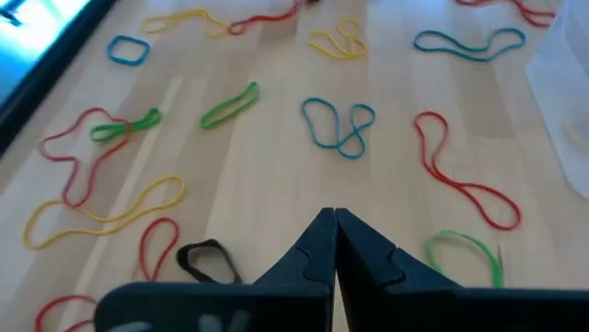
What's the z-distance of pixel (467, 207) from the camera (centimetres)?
I'd say 25.3 cm.
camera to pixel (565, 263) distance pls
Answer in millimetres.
Pixel (565, 263) sits about 224 mm away.
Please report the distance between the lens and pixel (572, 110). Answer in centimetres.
Estimated at 29.9 cm.
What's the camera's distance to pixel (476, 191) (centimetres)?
26.0 cm, roughly.
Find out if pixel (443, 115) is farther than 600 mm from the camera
No.
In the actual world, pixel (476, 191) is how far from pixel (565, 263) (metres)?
Approximately 0.078 m.
